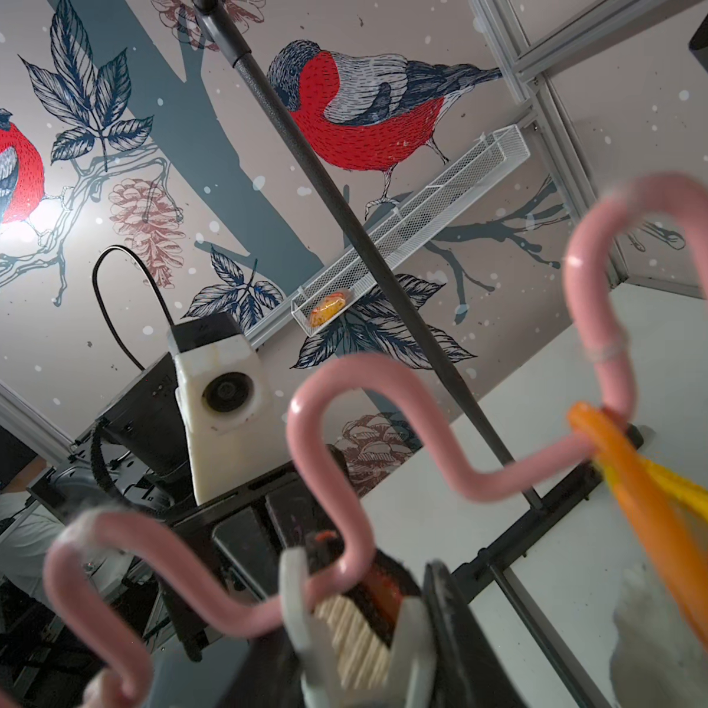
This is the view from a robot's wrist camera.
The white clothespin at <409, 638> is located 2.3 cm from the end effector's fingertips.
